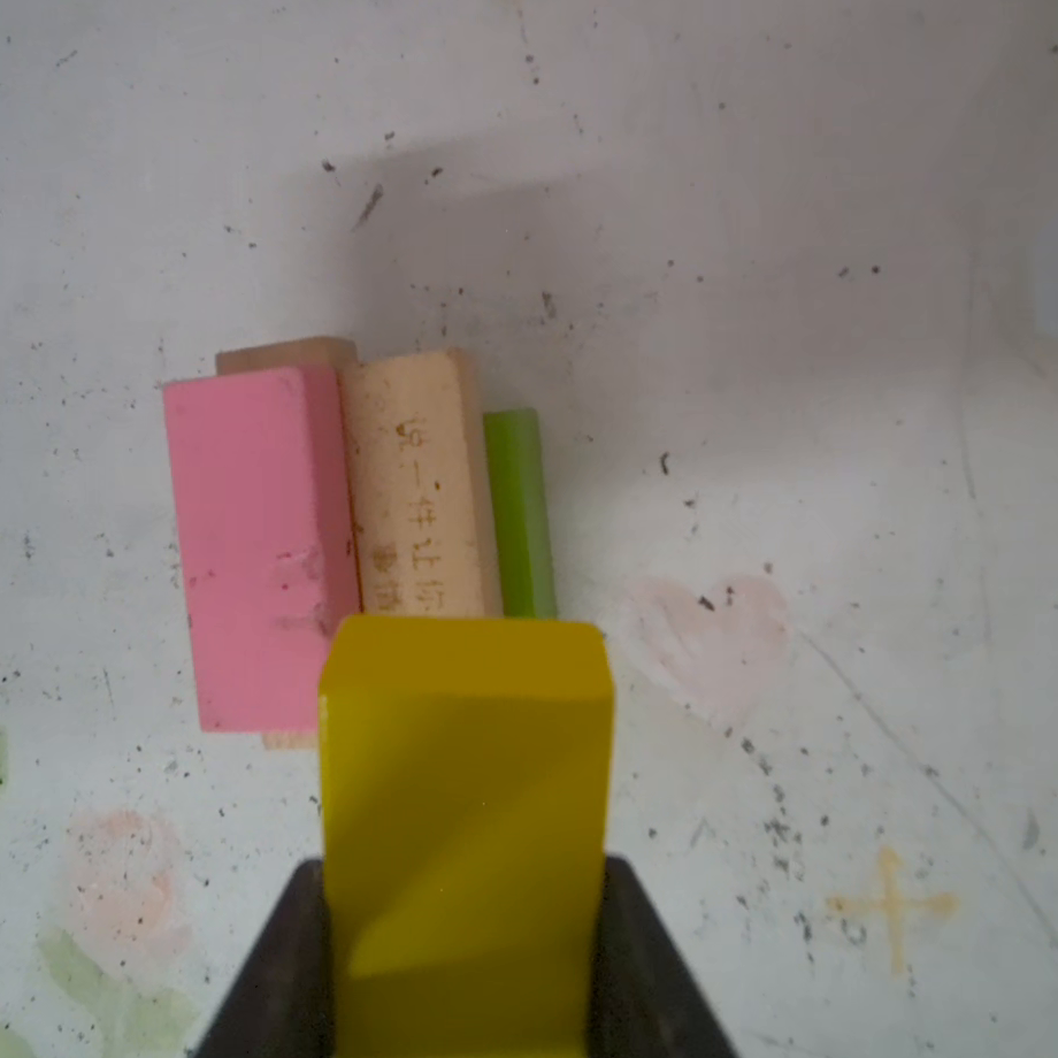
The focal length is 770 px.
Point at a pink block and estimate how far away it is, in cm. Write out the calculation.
Location: (262, 543)
Endpoints: (182, 563), (350, 545)
Size in pixels = sqrt((350 - 182)^2 + (563 - 545)^2) = 169 px
Actual size: about 3.1 cm
Distance = focal length * actual size / size in pixels = 770 * 3.1 / 169 = 14.1 cm
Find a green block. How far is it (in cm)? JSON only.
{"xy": [521, 508], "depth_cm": 15.6}
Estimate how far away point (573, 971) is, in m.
0.082
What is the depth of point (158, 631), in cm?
21.1
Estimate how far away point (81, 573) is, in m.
0.216
